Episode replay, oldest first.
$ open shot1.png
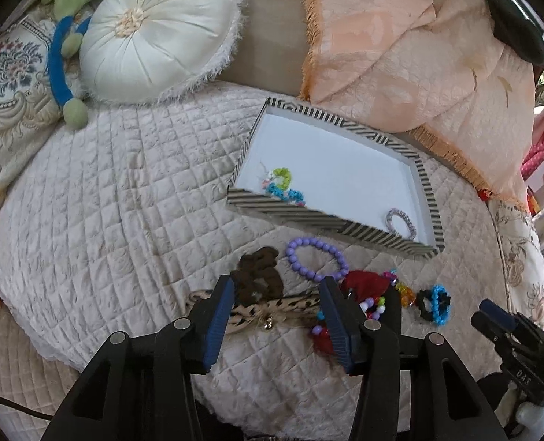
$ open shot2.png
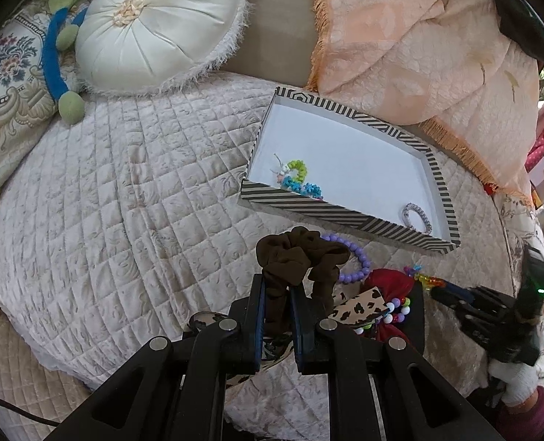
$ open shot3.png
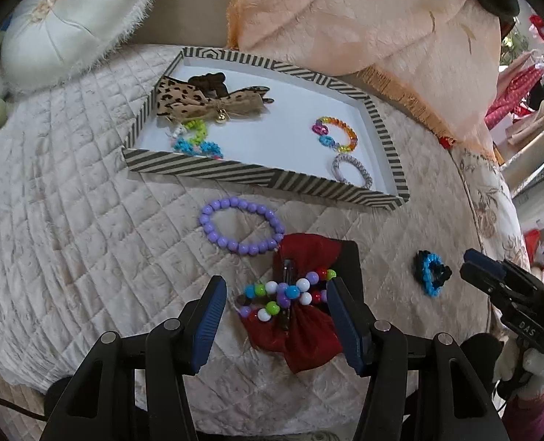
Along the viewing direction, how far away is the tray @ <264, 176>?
212mm
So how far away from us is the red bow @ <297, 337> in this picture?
143mm
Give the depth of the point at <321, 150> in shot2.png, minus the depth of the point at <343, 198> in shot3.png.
78mm
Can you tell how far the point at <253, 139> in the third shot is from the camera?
254mm
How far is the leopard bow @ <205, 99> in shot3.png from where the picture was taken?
225mm
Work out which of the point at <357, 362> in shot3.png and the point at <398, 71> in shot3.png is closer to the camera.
The point at <357, 362> in shot3.png
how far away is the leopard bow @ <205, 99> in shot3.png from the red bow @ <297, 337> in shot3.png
254mm
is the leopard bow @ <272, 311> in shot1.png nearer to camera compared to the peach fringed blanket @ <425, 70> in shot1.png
Yes
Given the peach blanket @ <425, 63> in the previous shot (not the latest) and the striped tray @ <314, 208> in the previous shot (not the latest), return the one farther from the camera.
The peach blanket
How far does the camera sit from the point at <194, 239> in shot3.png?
188mm
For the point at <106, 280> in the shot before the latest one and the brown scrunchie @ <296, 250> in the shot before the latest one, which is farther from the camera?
The point at <106, 280> in the shot before the latest one
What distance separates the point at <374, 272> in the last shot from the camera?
231mm
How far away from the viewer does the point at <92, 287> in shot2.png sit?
174mm
